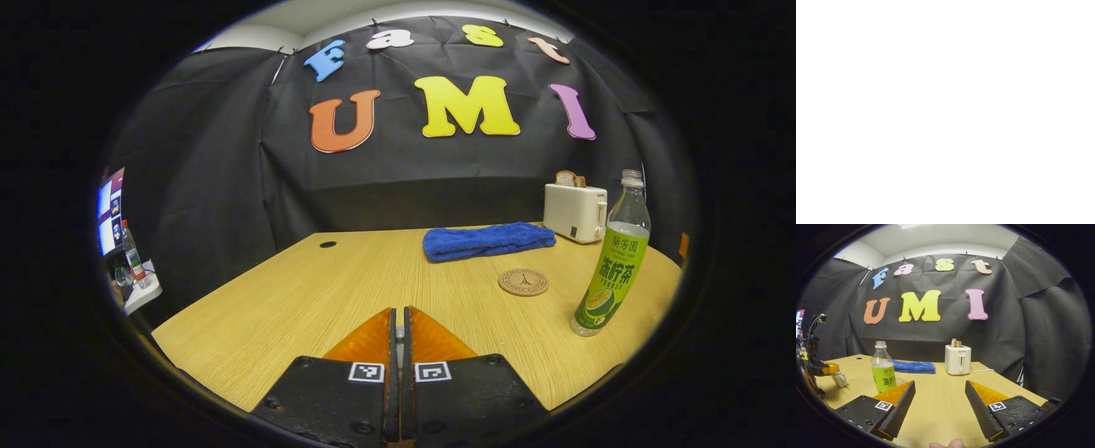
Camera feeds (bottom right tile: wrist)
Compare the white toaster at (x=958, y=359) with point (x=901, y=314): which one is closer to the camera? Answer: white toaster at (x=958, y=359)
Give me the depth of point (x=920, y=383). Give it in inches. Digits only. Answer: 14.6
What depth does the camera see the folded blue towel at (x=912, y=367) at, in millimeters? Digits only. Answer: 517
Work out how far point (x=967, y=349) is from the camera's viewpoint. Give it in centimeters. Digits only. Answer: 48.9
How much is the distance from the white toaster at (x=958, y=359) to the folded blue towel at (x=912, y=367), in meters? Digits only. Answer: 0.257
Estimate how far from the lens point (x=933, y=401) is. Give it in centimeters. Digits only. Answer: 24.8
